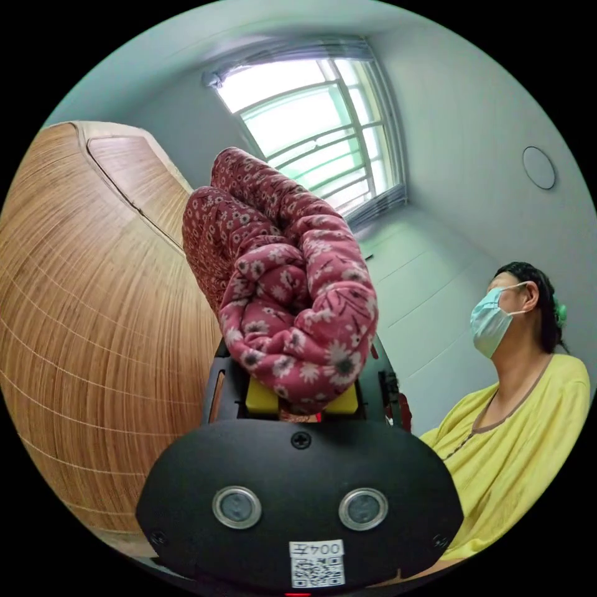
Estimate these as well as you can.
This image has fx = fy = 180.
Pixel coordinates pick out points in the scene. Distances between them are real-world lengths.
How far apart, point to point, are pixel (336, 155) and pixel (410, 304)? Tell me briefly.
Answer:
distance from pixel (336, 155) to pixel (410, 304) is roughly 6.7ft
How far apart, point to point, are pixel (389, 262) and pixel (408, 226)? Tell me briefly.
Answer:
distance from pixel (389, 262) to pixel (408, 226) is roughly 2.6ft
How far apart, point to point, are pixel (450, 348) and pixel (396, 163)? Tell me briefly.
Answer:
distance from pixel (450, 348) to pixel (396, 163) is roughly 8.5ft
Along the viewing direction, how far away is pixel (408, 226)? Tell me briefly.
Answer:
The distance between the lens and pixel (408, 226) is 7.3ft.
Identify the one closer to the camera: pixel (396, 163) or pixel (450, 348). Answer in a sentence.
Answer:
Between pixel (396, 163) and pixel (450, 348), the lens is nearest to pixel (450, 348).
Which of pixel (410, 304) and pixel (389, 262) is at the greater distance from the camera? Answer in a sentence.
Answer:
Of pixel (410, 304) and pixel (389, 262), the one sitting further away is pixel (389, 262).
